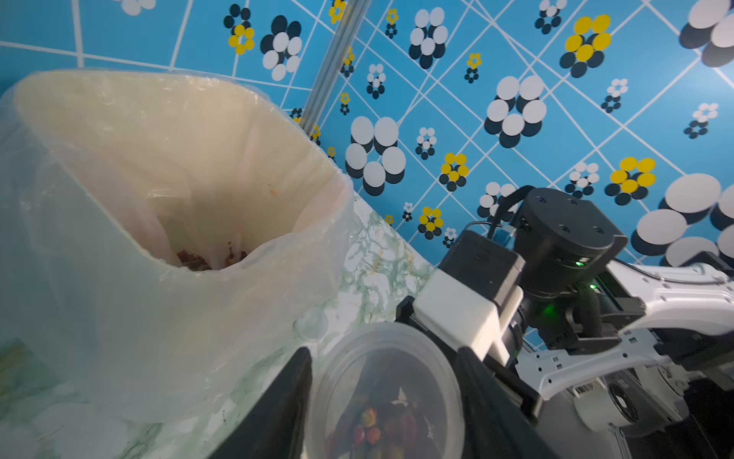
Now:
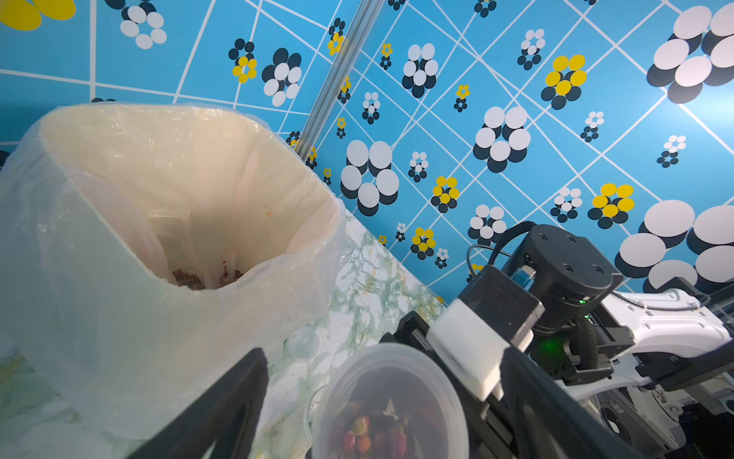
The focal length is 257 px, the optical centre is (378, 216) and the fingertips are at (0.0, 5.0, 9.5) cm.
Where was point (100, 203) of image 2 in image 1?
[88, 178]
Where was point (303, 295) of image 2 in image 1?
[312, 275]
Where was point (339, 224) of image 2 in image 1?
[347, 201]
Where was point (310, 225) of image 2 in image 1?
[317, 202]
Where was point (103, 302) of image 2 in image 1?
[98, 286]
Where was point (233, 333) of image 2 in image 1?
[240, 316]
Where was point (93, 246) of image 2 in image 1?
[82, 225]
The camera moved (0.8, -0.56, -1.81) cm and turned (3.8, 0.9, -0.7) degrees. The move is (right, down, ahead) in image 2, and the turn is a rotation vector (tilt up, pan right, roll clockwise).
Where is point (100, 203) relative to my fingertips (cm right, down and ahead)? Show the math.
In image 1: (88, 178)
Lens distortion: small
Corrected for the turn = (88, 178) rotated by (-3.8, -0.9, 0.7) degrees = (81, 191)
Shift in x = 81 - 100 = -19 px
Pixels from centre = 81 - 378 = -297 px
Depth = (focal length × move right - pixels from centre × move ahead) / shift = (257 × 0.8 - (-297) × (-1.81)) / (-19) = (205.6 - 537.57) / (-19) = -331.97 / (-19) = 17.5 cm
Right of the camera ≈ -19.1 cm
Down from the camera ≈ -0.8 cm
Offset = (right, down, depth) - fingertips = (-19.1, -0.8, 17.5) - (0.0, 5.0, 9.5) = (-19.1, -5.8, 8.0) cm
Between the fingers? no
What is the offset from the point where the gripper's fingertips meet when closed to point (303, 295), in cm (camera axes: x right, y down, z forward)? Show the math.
In image 1: (312, 275)
Lens distortion: small
Corrected for the turn = (312, 275) rotated by (-3.8, -0.9, 0.7) degrees = (306, 293)
Shift in x = 306 - 303 = 3 px, too small to triangulate
Depth ≈ 24.8 cm
Right of the camera ≈ -7.3 cm
Down from the camera ≈ 7.2 cm
Offset = (right, down, depth) - fingertips = (-7.3, 7.2, 24.8) - (0.0, 5.0, 9.5) = (-7.3, 2.2, 15.3) cm
Between the fingers? no
